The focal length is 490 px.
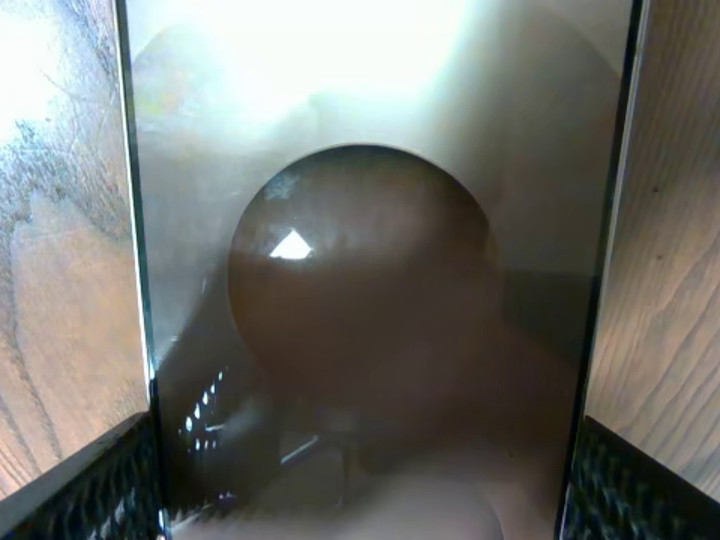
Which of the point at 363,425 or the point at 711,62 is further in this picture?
the point at 711,62

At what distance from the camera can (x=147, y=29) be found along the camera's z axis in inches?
3.20

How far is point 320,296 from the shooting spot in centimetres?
9.0

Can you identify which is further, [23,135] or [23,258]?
[23,258]

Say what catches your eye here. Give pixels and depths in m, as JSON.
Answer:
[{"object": "phone", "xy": [369, 300], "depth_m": 0.089}]

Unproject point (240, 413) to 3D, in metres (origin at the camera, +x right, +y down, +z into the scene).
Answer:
(-0.023, 0.028, 0.095)

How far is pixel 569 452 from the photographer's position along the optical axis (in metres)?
0.090

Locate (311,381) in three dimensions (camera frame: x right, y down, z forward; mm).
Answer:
(-9, 21, 94)

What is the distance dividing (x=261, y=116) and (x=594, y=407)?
221mm

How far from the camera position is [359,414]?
0.310 ft

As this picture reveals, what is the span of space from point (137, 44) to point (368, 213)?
0.048m

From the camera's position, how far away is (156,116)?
85 mm

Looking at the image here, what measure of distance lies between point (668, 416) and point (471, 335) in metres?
0.221

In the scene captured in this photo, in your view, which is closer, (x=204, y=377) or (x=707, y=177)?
(x=204, y=377)

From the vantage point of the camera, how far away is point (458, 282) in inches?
3.46

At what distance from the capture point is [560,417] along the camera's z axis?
0.295ft

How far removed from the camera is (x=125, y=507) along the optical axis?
0.085 meters

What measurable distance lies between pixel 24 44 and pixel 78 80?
0.52 inches
